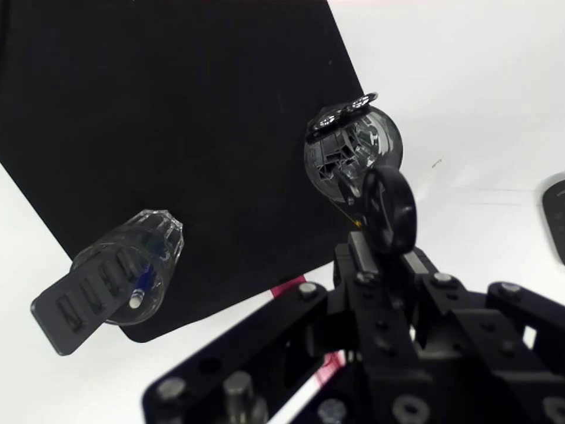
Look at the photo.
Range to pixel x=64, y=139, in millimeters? 454 mm
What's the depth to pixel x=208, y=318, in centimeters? 52.6 cm
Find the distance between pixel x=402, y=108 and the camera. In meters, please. 0.448 m
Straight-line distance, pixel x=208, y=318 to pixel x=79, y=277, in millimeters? 204 mm
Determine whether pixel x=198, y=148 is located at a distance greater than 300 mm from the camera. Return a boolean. True
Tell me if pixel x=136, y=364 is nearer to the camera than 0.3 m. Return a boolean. False
